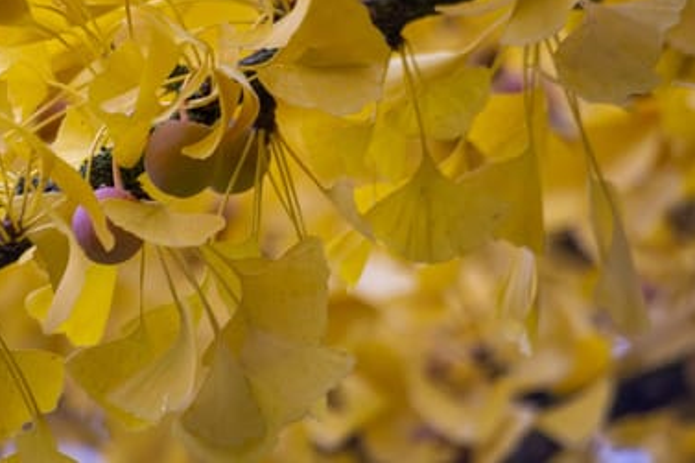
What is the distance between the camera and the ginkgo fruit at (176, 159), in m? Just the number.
0.595
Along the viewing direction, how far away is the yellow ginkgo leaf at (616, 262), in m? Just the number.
0.680
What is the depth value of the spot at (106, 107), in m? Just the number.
0.573
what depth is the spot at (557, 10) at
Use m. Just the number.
0.595
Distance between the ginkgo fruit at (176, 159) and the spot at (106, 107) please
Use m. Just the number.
0.033
